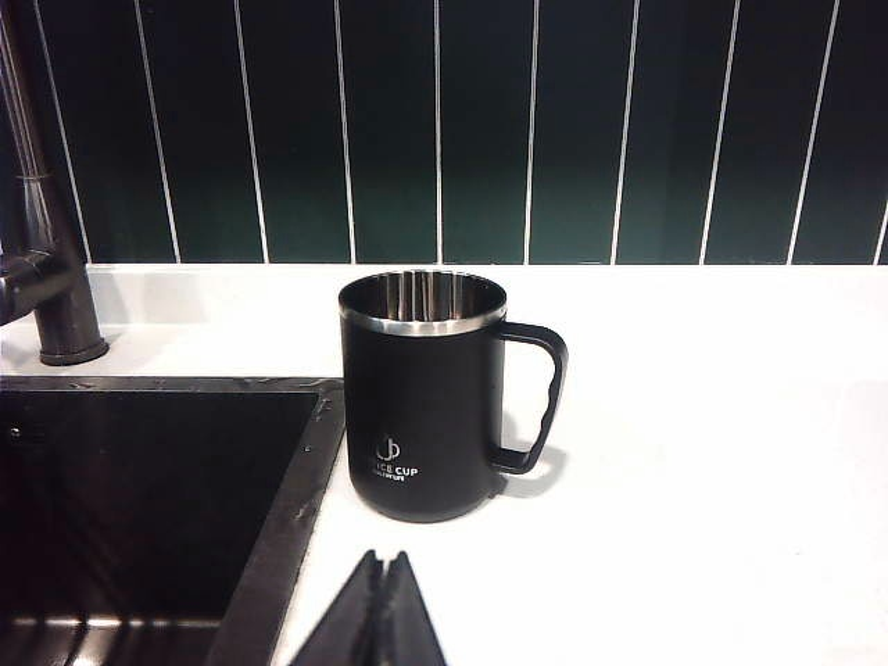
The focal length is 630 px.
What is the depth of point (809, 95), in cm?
50.4
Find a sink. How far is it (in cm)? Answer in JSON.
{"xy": [140, 515], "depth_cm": 47.0}
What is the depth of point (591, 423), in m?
0.413
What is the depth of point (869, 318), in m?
0.564
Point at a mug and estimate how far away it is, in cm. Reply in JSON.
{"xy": [423, 408], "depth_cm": 28.9}
